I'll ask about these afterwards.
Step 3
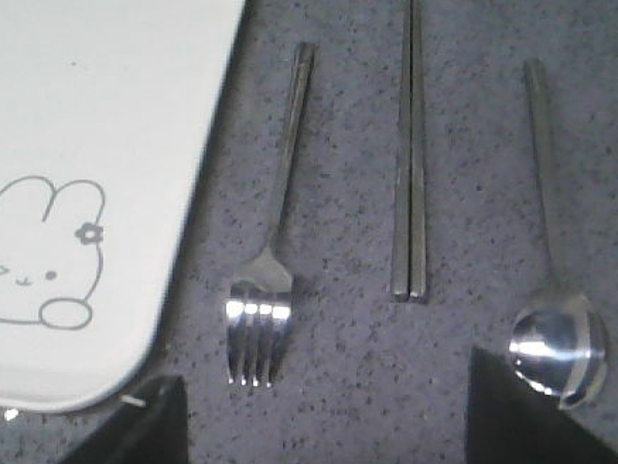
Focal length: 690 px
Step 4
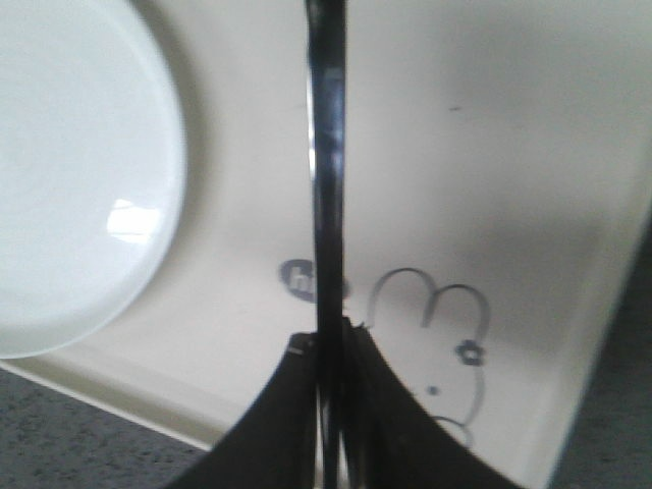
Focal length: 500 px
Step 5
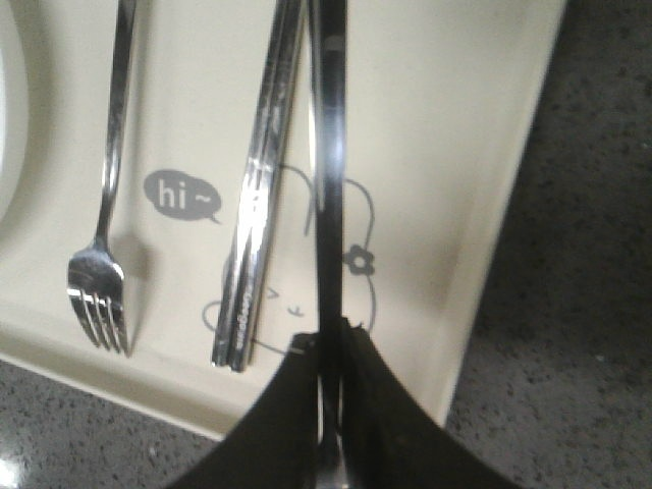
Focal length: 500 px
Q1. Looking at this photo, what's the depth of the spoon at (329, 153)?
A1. 3.7 inches

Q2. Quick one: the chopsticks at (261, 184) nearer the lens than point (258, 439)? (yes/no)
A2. no

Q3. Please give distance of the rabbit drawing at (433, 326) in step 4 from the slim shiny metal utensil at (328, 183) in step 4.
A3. 5.7 inches

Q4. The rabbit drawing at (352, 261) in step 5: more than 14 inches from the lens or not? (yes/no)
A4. no

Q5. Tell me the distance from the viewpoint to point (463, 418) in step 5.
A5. 7.3 inches

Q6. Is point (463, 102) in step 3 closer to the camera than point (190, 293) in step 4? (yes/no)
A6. no

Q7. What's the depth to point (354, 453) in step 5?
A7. 3.6 inches

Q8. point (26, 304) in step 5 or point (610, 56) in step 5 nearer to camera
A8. point (610, 56) in step 5

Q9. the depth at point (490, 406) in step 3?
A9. 4.0 inches

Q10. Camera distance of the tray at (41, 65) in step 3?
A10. 13.9 inches

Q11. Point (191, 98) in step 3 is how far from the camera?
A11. 13.4 inches

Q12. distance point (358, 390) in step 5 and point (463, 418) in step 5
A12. 4.5 inches

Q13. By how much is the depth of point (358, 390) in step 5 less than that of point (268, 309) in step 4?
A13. 5.3 inches

